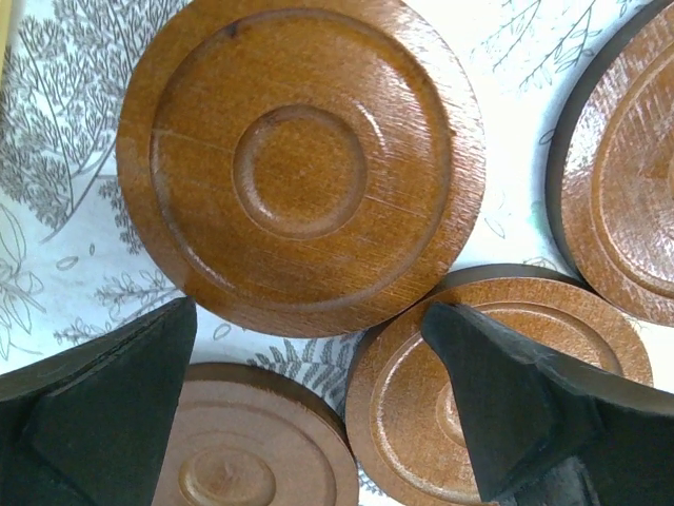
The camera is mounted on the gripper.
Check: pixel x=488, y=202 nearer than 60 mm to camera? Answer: no
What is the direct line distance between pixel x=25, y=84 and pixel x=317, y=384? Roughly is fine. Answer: ~140 mm
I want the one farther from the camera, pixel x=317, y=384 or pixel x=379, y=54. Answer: pixel x=317, y=384
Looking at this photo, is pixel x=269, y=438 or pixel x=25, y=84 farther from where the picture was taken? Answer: pixel x=269, y=438
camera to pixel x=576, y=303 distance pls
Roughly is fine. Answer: ~149 mm
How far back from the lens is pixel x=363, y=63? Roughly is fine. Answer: ~123 mm
